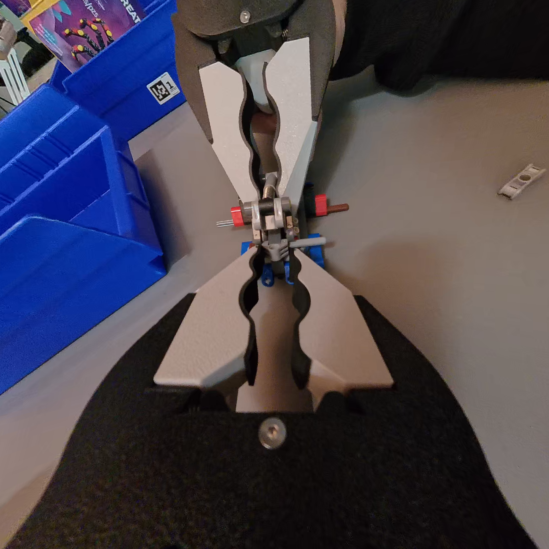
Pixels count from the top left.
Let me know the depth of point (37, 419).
7.9 in
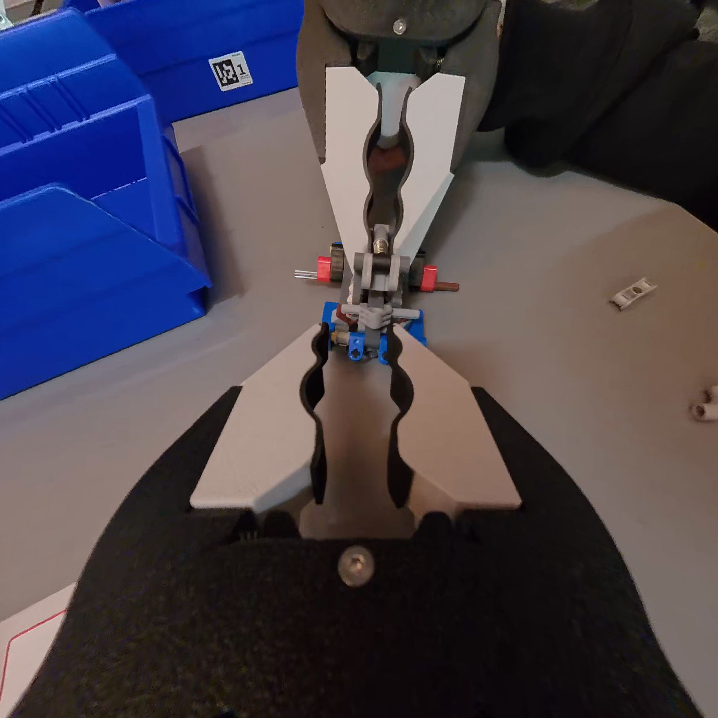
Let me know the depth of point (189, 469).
2.8 in
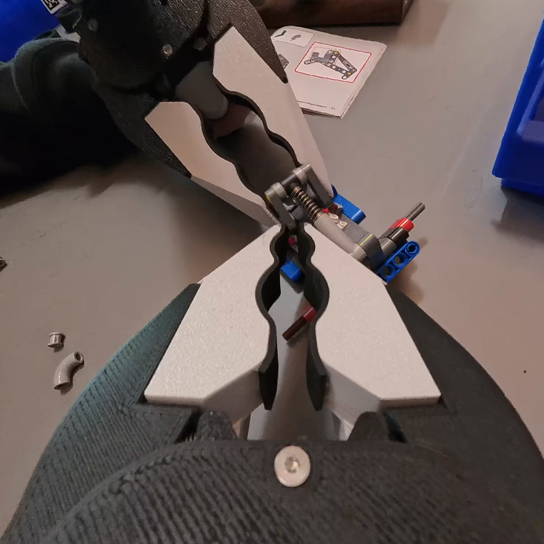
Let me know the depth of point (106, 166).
11.6 in
